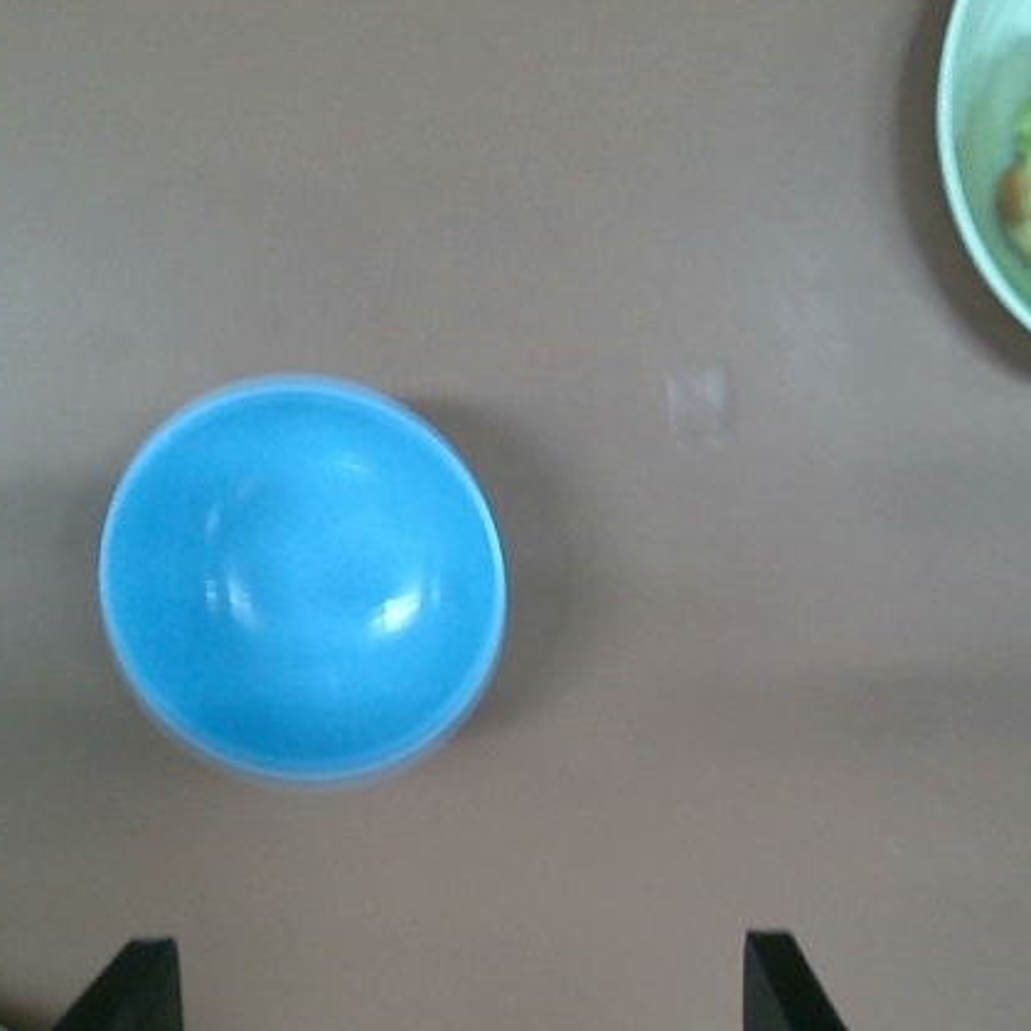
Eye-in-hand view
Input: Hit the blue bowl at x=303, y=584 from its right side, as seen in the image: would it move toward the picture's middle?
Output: no
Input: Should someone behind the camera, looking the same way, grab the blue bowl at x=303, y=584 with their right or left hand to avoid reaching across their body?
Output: left
